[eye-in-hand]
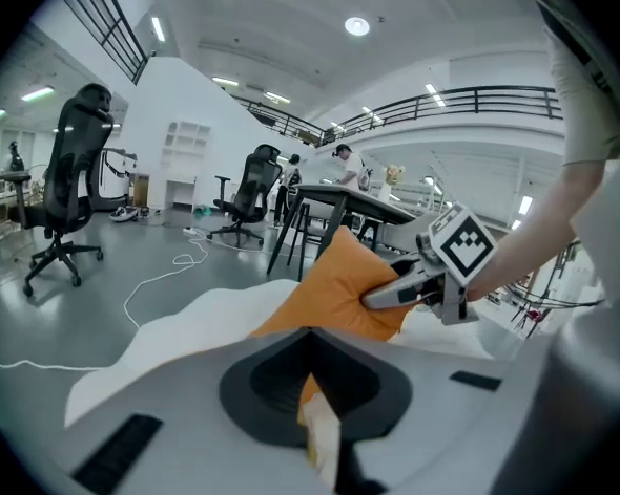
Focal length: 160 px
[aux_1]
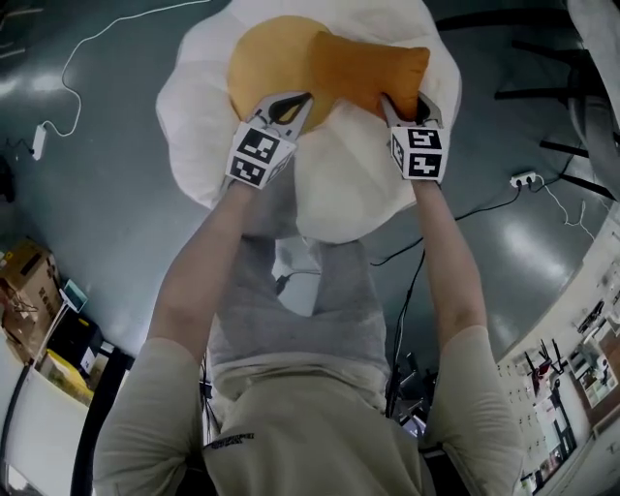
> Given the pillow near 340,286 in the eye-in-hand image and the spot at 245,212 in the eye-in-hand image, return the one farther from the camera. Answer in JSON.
{"estimate": "spot at 245,212 in the eye-in-hand image"}
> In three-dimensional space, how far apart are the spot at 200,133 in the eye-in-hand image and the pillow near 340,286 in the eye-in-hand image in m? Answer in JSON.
{"estimate_m": 4.24}
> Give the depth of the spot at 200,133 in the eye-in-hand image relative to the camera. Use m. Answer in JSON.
{"estimate_m": 2.60}
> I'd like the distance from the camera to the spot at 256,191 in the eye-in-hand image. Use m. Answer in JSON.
{"estimate_m": 1.62}
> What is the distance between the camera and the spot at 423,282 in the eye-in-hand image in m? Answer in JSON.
{"estimate_m": 0.18}
